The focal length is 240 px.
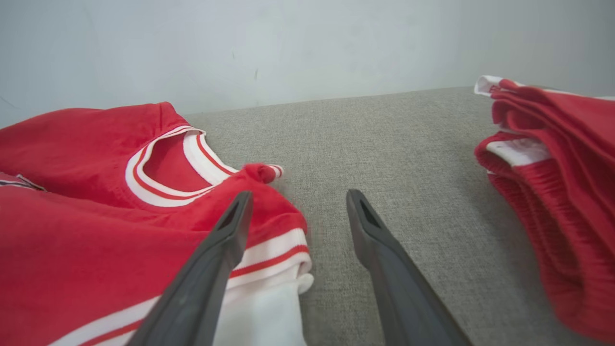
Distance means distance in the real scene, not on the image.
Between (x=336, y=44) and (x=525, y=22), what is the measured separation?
0.957 ft

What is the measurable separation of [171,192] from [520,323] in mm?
216

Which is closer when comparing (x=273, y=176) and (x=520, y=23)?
(x=273, y=176)

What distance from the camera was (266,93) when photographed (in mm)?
439

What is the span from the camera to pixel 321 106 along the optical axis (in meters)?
0.28

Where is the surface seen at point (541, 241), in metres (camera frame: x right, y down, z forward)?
(0.113, 0.024, 0.111)

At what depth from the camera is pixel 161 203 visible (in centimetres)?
16.9

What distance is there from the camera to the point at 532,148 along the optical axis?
0.345ft

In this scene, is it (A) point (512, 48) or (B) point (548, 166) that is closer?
(B) point (548, 166)

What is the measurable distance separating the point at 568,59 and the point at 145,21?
0.70 meters

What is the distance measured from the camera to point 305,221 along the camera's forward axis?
14.3cm

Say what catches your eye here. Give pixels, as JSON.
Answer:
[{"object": "garment", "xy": [95, 240]}]

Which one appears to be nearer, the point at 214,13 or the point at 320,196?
the point at 320,196

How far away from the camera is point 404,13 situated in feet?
1.16

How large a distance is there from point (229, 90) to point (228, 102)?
22mm

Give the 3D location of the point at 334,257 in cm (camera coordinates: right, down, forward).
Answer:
(1.4, 3.4, 12.4)

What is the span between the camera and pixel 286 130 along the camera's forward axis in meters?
0.23

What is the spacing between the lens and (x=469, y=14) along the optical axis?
345mm
